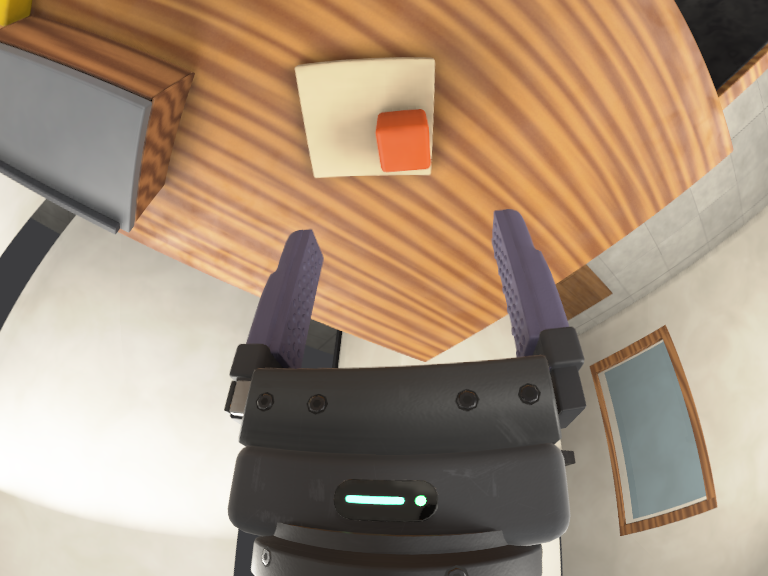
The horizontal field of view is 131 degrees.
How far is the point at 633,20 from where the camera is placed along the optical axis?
0.145 meters

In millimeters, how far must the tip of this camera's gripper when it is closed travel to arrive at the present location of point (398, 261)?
235

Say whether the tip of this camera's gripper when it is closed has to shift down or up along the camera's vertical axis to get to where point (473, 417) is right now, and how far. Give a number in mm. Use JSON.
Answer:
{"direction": "down", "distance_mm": 46}

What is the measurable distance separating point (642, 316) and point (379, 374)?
2.972 m

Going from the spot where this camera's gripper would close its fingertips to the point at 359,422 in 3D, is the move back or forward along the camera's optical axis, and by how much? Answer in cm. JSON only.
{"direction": "back", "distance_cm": 6.4}

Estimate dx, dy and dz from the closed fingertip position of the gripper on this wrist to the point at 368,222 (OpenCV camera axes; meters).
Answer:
(-0.023, -0.043, 0.194)

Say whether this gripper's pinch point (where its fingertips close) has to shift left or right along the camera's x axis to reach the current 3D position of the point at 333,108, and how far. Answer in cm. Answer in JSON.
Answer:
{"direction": "left", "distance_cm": 4.5}

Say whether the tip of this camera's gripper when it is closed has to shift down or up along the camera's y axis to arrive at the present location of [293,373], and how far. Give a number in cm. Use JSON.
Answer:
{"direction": "down", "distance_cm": 4.1}

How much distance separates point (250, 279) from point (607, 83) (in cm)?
42.8

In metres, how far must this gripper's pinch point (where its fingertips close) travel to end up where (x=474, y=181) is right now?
0.184

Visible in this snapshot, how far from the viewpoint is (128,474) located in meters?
1.010

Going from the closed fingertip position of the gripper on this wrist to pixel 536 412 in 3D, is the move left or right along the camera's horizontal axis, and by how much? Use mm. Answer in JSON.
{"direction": "right", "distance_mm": 23}

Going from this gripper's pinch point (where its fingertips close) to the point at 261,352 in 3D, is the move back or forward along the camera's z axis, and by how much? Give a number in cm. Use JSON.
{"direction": "back", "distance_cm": 3.9}

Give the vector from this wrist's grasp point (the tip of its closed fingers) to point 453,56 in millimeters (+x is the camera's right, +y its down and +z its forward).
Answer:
(42, -144, 68)

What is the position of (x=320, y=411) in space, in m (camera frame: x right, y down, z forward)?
(-0.013, 0.026, 0.067)

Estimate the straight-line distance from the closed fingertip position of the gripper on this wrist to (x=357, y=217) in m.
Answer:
0.198

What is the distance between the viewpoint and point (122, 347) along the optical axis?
1279mm

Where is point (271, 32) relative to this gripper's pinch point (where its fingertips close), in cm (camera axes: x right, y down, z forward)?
(-8.8, -16.2, 5.4)

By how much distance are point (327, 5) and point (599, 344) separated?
9.898 feet

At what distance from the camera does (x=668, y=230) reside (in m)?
1.670
